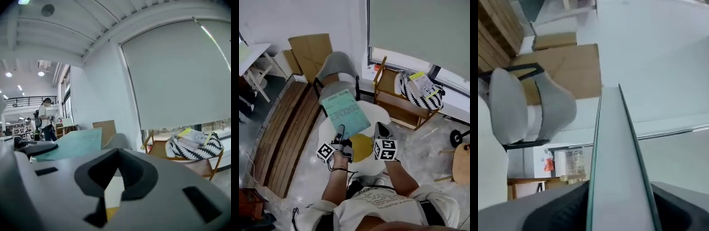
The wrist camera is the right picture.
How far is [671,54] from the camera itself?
1.19m

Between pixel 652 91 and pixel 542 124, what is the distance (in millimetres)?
981

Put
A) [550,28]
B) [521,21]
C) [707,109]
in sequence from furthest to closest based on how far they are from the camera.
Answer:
[550,28], [521,21], [707,109]

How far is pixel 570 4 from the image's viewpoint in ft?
4.00

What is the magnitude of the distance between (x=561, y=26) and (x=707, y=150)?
6.954 feet

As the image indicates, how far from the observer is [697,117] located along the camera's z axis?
0.93 metres

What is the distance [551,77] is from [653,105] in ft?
3.15

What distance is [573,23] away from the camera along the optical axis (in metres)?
1.28

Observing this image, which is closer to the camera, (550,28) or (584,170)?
(584,170)

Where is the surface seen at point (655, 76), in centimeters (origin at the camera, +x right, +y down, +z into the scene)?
(59.2, -38.8, 112.2)

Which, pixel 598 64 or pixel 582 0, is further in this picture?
pixel 582 0

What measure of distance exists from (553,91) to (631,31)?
1188mm

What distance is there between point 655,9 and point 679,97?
1596 millimetres

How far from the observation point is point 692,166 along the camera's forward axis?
3.176 feet

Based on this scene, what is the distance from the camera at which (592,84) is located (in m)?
1.14

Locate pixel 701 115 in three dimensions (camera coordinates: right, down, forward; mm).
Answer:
(1001, -4, 932)

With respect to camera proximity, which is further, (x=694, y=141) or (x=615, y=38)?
(x=615, y=38)

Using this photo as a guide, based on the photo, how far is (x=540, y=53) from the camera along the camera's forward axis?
1275mm

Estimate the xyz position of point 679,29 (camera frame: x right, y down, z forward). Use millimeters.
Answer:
(1135, -1232, 1331)

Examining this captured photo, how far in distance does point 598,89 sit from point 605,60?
0.35 metres

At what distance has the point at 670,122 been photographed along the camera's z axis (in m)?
0.95

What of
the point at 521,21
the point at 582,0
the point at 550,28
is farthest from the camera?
the point at 582,0

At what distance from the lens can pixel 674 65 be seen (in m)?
1.14
